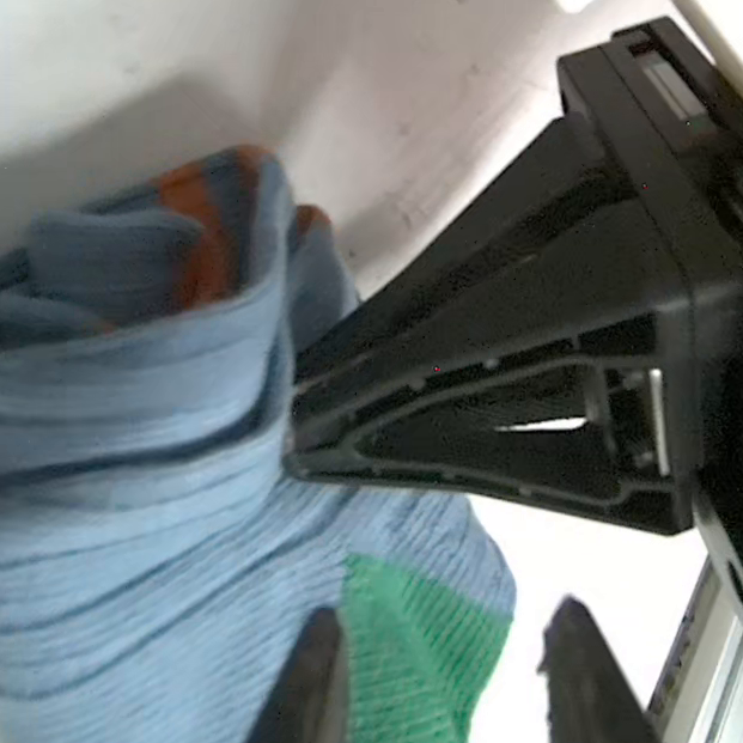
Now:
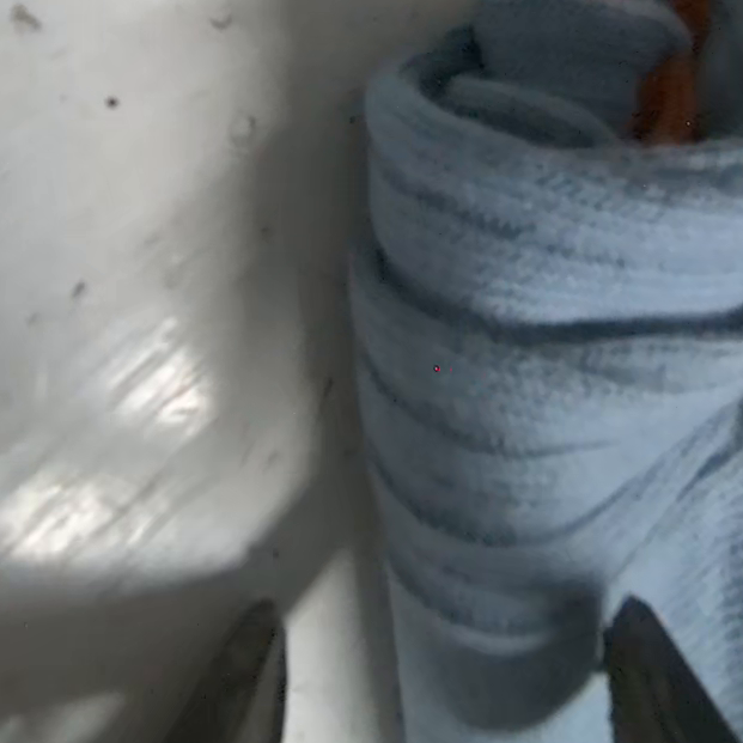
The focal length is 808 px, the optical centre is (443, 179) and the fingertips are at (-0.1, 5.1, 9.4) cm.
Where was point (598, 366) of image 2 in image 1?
[46, 498]
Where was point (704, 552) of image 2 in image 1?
[269, 620]
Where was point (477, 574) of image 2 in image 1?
[1, 658]
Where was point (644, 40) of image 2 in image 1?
[147, 242]
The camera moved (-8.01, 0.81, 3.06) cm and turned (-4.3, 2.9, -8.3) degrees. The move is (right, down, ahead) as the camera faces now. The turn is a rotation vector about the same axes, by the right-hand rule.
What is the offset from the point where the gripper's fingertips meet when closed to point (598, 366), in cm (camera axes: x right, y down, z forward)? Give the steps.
Match in image 1: (46, 498)
Lens distortion: small
Without the rotation = (46, 498) rotated by (4.3, -2.9, 8.3) degrees = (-34, 375)
Disparity in x = -34 − 598 = -632 px
Pixels from centre = -34 − 443 = -477 px
Depth = (focal length × move right − pixels from centre × move ahead) / disparity = (808 × (-8.01) − (-477) × 3.06) / (-632) = (-6472.08 − (-1459.62)) / (-632) = -5012.46 / (-632) = 7.9 cm
Right of the camera = (x − centre x) × depth / focal length = (598 − 443) × 7.9 / 808 = 1.5 cm
Down from the camera = (y − centre y) × depth / focal length = (366 − 179) × 7.9 / 808 = 1.8 cm
Offset = (right, down, depth) − fingertips = (1.5, 1.8, 7.9) − (-0.1, 5.1, 9.4) = (1.6, -3.3, -1.5) cm
Between the fingers? no
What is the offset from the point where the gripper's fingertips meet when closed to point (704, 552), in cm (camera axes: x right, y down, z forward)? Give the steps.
Match in image 1: (269, 620)
Lens distortion: small
Without the rotation = (269, 620) rotated by (4.3, -2.9, 8.3) degrees = (176, 518)
Disparity in x = 176 − 704 = -528 px
Pixels from centre = 176 − 443 = -267 px
Depth = (focal length × move right − pixels from centre × move ahead) / disparity = (808 × (-8.01) − (-267) × 3.06) / (-528) = (-6472.08 − (-817.02)) / (-528) = -5655.06 / (-528) = 10.7 cm
Right of the camera ≈ 3.5 cm
Down from the camera ≈ 4.6 cm
Offset = (right, down, depth) − fingertips = (3.5, 4.6, 10.7) − (-0.1, 5.1, 9.4) = (3.6, -0.5, 1.3) cm
Between the fingers? maybe
